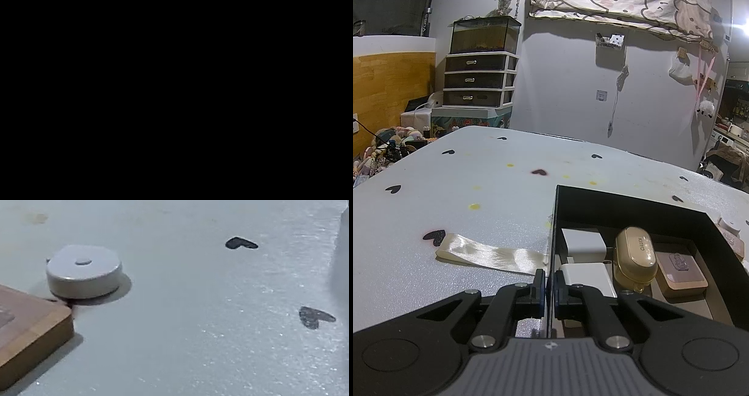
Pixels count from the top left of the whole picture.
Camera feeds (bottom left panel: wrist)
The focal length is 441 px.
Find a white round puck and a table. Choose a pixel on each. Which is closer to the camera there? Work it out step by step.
White round puck: pixel (84, 270), depth ≈ 27.7 cm
Table: pixel (233, 361), depth ≈ 22.1 cm
Comparison: 22.1 < 27.7
Answer: table
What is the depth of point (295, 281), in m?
0.284
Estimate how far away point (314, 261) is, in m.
0.310
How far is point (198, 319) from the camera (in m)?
0.253
